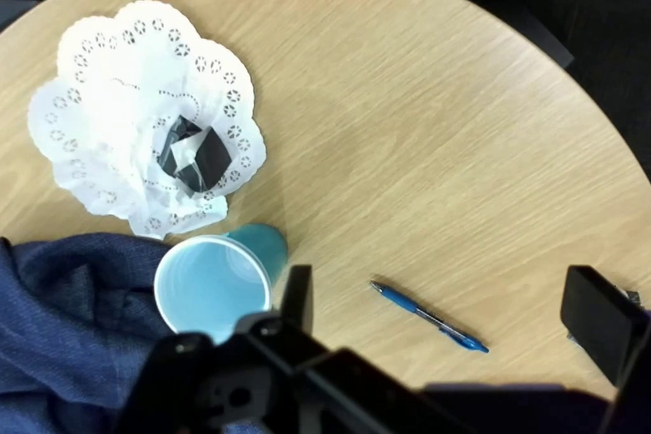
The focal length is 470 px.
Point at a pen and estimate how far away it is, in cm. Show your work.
Pixel: (400, 299)
Endpoints: (370, 281), (485, 352)
Apparent span = √((485 - 370)² + (352 - 281)²) = 135 px
Physical span ≈ 14.1 cm
Distance = focal length · physical span / apparent span = 470 · 14.1 / 135 = 49.1 cm
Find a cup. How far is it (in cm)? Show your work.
Pixel: (220, 270)
Endpoints: (164, 319), (280, 234)
Apparent span = √((280 - 164)² + (319 - 234)²) = 144 px
Physical span ≈ 13.7 cm
Distance = focal length · physical span / apparent span = 470 · 13.7 / 144 = 44.7 cm
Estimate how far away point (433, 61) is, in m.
0.424
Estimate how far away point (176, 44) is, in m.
0.438
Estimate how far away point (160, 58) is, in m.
0.445
